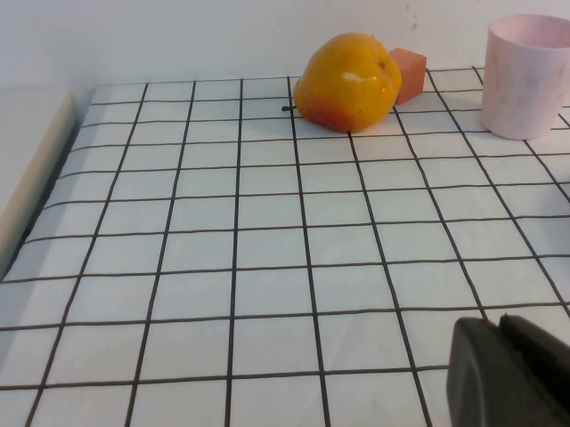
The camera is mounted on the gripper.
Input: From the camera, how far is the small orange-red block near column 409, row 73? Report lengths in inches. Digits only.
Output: 20.3
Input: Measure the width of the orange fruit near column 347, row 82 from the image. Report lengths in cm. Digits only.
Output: 8.2
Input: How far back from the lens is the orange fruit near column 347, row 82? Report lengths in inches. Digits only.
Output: 17.4
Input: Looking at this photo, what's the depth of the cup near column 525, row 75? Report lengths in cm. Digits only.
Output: 43.0
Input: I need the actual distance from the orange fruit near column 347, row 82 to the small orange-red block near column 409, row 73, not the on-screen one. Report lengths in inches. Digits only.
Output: 4.1
